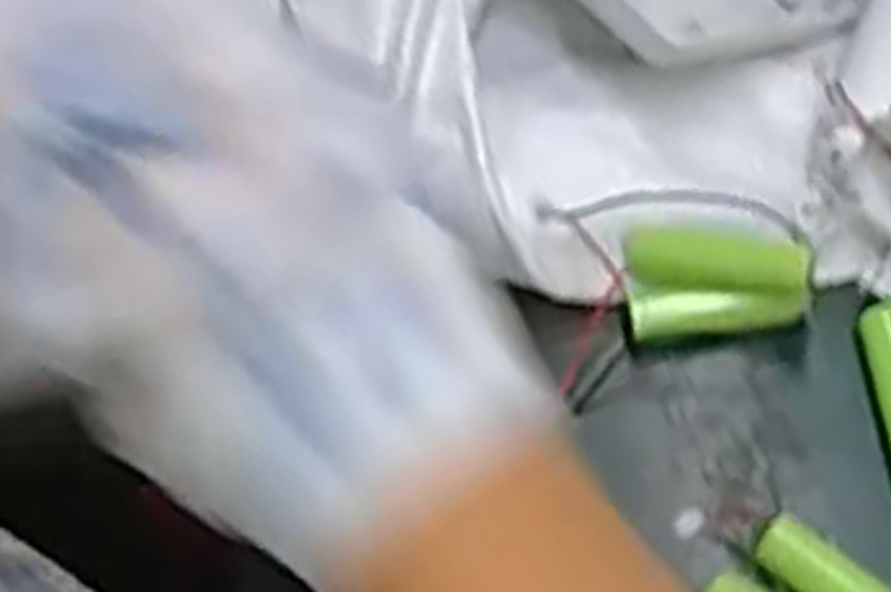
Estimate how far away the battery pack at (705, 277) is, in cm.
43.3
